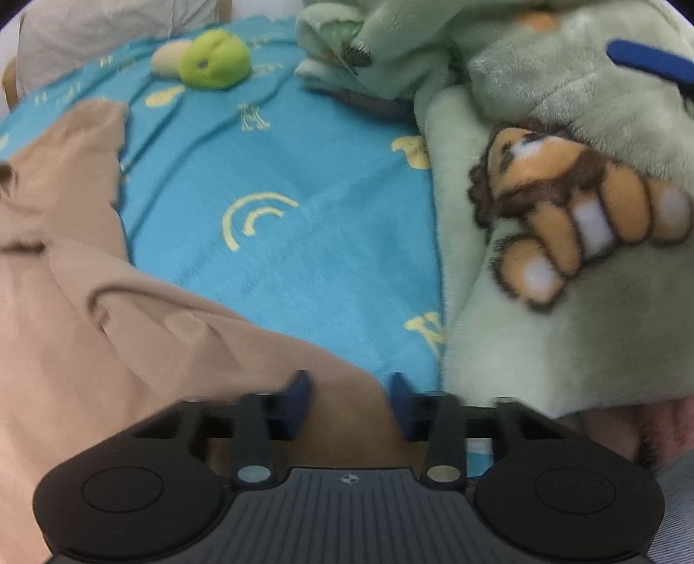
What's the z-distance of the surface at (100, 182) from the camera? The estimated depth of the surface at (100, 182) from the camera is 20.3cm.
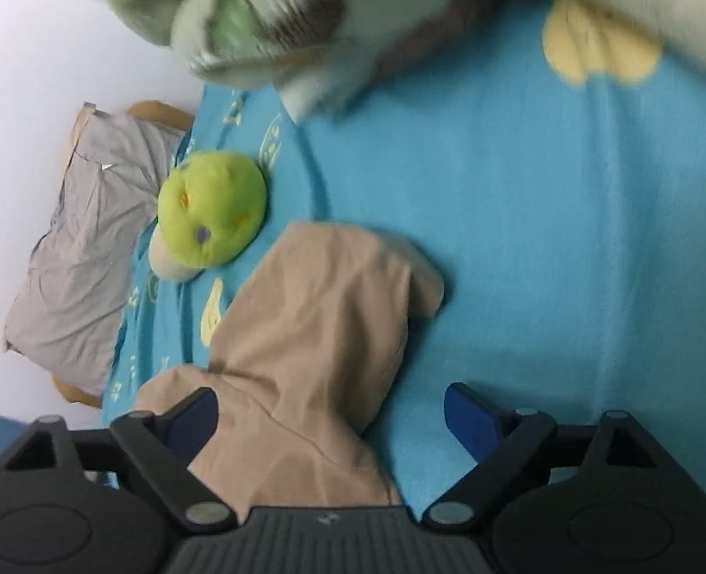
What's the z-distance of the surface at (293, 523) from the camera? The estimated depth of the surface at (293, 523) from the camera is 5.4cm.
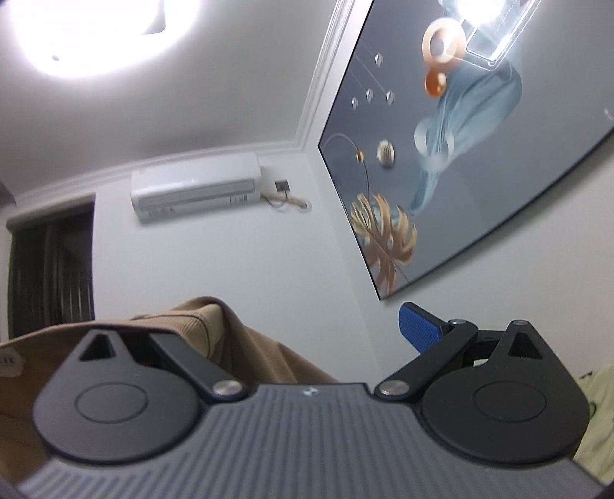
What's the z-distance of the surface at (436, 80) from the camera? The estimated depth of the surface at (436, 80) from the camera is 76.9cm.
